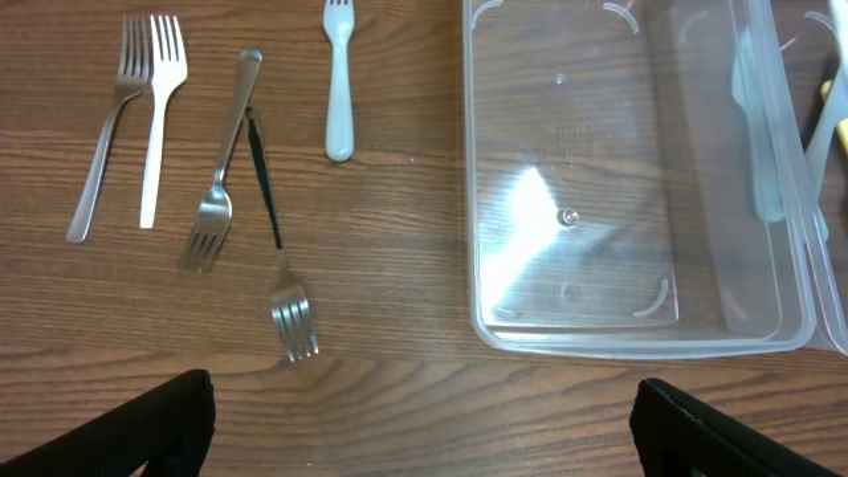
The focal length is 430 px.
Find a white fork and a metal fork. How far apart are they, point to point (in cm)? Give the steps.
White fork: pixel (168, 48), depth ≈ 35.0 cm
Metal fork: pixel (213, 217), depth ≈ 32.2 cm
Gap in the image plane ≈ 15.0 cm
Depth gap = 35.0 - 32.2 = 2.8 cm
Distance = √(gap in the image plane² + depth gap²) = √(15.0² + 2.8²) = 15.3 cm
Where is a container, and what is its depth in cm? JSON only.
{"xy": [649, 253], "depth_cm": 33.3}
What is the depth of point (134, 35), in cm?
35.2
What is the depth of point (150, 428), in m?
0.074
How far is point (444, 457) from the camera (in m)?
0.296
